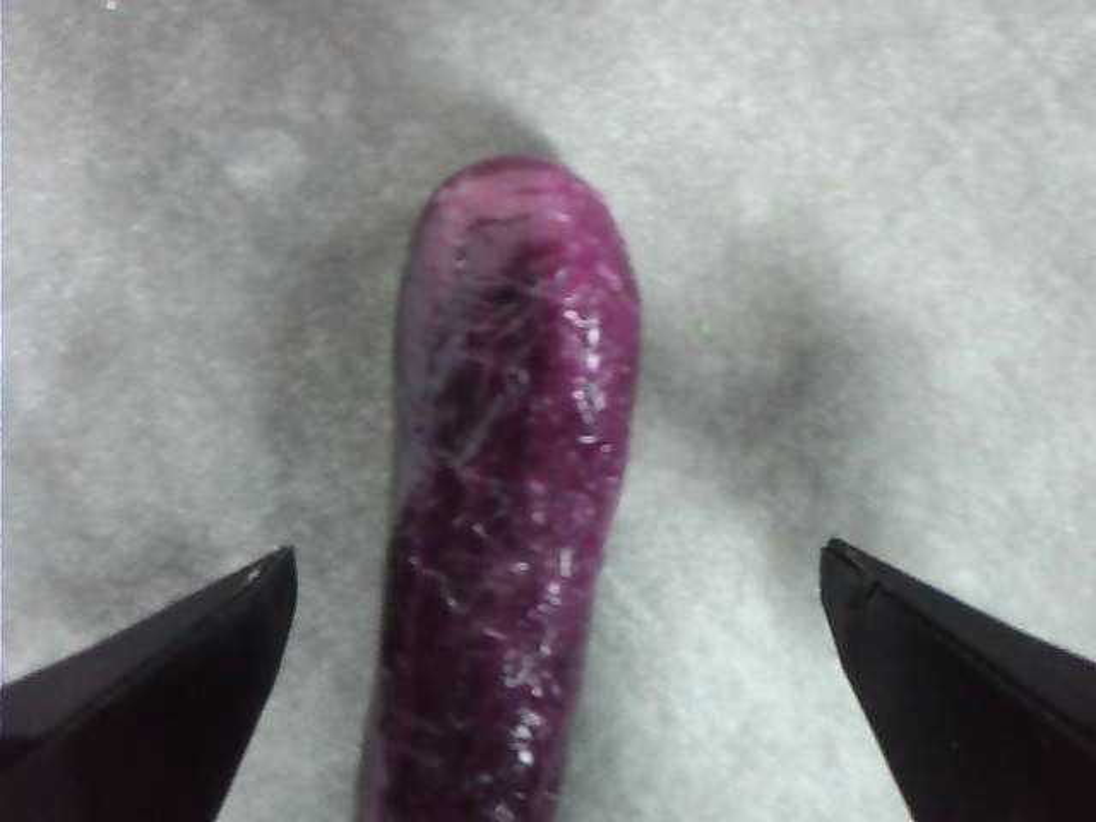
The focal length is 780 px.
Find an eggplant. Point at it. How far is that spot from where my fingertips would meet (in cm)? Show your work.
Where the fingertips would meet: at (560, 569), depth ≈ 13.3 cm
Eggplant: at (506, 516), depth ≈ 12.1 cm
Forward = object depth - fingertip depth = 12.1 - 13.3 = -1.2 cm
Right of the fingertips ≈ -0.8 cm
Down from the fingertips ≈ -1.1 cm
Distance = sqrt(forward^2 + right^2 + down^2) = sqrt((-1.2)^2 + (-0.8)^2 + (-1.1)^2) = 1.8 cm
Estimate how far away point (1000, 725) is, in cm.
8.9
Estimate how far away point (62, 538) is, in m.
0.161
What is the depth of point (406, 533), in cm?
12.8
